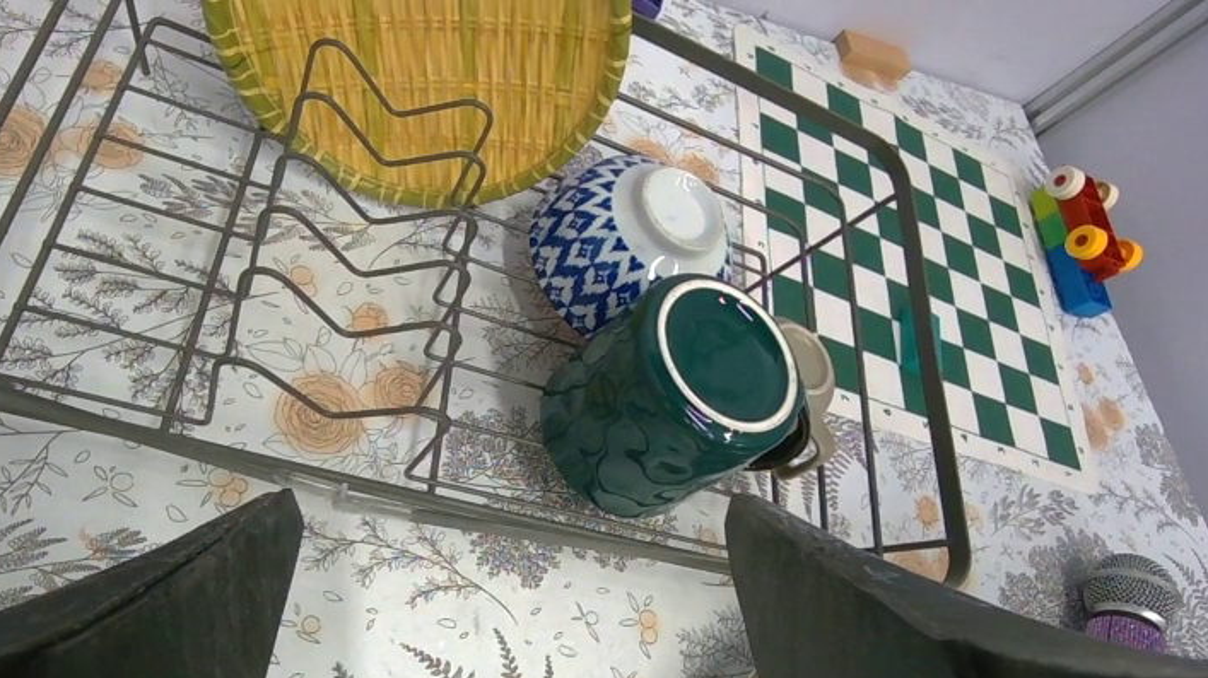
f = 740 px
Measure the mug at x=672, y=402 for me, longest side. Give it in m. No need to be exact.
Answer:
0.11 m
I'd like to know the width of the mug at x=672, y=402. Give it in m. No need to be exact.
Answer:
0.08 m
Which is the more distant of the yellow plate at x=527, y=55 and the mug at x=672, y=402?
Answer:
The yellow plate
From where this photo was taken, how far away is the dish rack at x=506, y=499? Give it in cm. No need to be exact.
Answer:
34 cm
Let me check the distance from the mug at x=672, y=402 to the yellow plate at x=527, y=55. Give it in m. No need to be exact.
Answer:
0.17 m
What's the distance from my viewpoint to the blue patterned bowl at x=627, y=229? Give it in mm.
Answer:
356 mm
